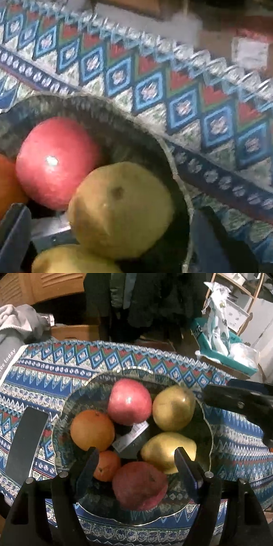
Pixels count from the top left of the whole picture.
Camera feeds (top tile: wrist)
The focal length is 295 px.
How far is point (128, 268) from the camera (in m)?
0.203
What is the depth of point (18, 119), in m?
0.264
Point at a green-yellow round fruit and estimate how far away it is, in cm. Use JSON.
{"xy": [120, 210], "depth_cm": 16.2}
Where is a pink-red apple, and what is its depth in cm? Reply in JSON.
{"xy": [58, 162], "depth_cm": 20.8}
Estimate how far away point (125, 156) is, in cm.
22.7
